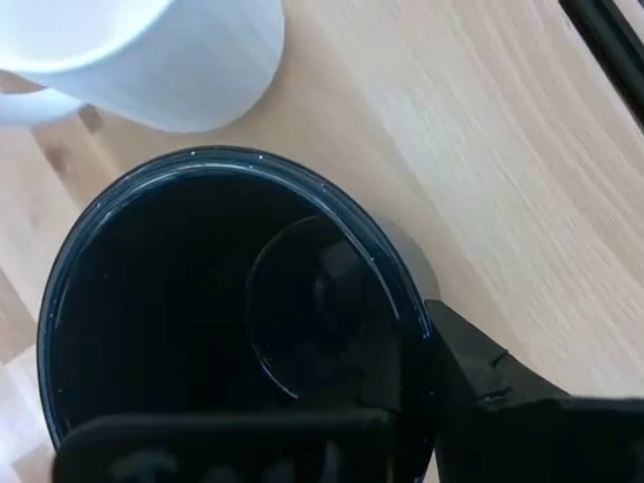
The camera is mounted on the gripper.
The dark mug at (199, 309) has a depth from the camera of 15.9cm.
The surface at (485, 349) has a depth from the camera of 7.6cm.
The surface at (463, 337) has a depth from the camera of 8.1cm.
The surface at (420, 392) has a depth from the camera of 9.0cm.
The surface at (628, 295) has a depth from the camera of 17.1cm.
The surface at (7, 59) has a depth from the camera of 11.5cm.
